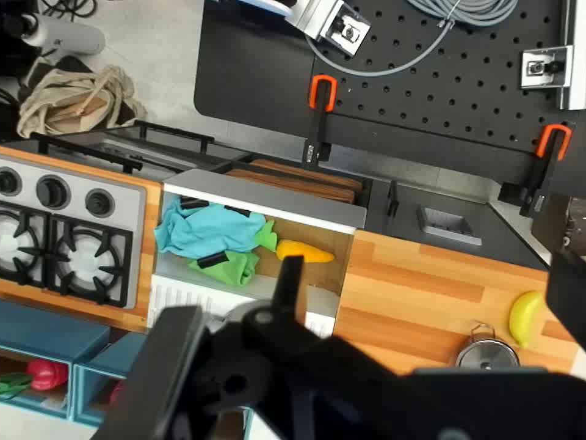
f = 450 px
Hit the yellow banana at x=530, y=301 from its left side, as seen in the image: would it move toward the picture's middle?
Answer:
No
Before grasping, the arm should get the lid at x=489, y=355 into the image centre. Should the camera yaw right or left?
Answer:
Right
If the knob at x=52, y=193 is towed to the right on screen, is it being pulled toward the yellow banana?
Answer:
Yes
If a robot asked for the rightmost of the knob and the lid picked the knob, did it make a mistake?
Answer:
Yes
In top-left-origin pixel coordinates, is the y of the knob minus the y of the yellow banana negative or positive?
Answer:
Negative
